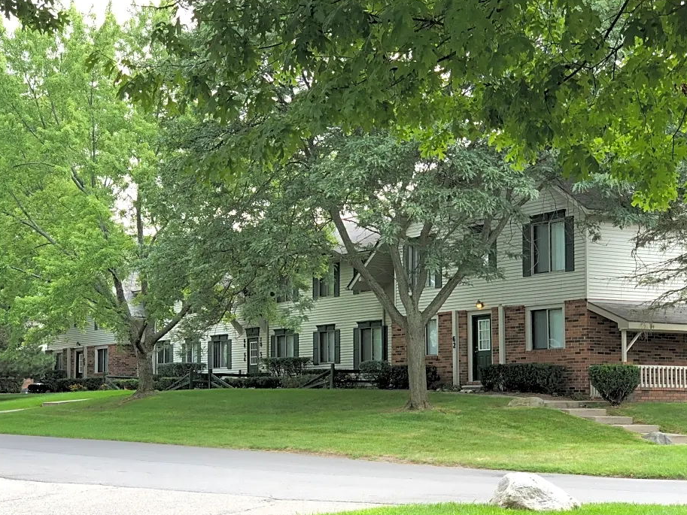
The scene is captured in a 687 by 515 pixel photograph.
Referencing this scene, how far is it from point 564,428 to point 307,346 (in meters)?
20.3

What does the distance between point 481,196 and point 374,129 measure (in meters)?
2.97

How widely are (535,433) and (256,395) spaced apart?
13.9 m

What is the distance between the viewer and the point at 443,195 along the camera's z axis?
21.9 m

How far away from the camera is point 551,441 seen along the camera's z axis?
70.8 feet

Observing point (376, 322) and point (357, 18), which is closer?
point (357, 18)

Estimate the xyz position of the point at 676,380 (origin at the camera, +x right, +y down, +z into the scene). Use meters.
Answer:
(9.78, 3.60, 28.22)

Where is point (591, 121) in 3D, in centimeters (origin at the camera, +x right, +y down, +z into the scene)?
(223, -122, 863)

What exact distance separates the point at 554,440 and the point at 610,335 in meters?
7.68

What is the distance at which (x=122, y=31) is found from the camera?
32662mm

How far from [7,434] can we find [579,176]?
21.4 meters

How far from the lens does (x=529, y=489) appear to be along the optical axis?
10262 mm

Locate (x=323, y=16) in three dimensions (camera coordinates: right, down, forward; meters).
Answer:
(-0.15, -1.73, 6.83)

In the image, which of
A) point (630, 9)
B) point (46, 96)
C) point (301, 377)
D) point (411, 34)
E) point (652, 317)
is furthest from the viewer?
point (301, 377)

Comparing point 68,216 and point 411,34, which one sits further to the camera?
point 68,216

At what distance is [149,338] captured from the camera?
113ft

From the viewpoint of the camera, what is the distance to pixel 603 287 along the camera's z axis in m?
28.7

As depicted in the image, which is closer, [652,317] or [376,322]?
[652,317]

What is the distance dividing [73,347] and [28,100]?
3165 centimetres

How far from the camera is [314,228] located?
1007 inches

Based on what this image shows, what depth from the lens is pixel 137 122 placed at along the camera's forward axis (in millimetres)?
31371

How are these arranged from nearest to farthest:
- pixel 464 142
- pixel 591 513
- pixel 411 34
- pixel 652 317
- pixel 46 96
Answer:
1. pixel 411 34
2. pixel 591 513
3. pixel 464 142
4. pixel 652 317
5. pixel 46 96

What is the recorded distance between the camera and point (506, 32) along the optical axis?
737 centimetres
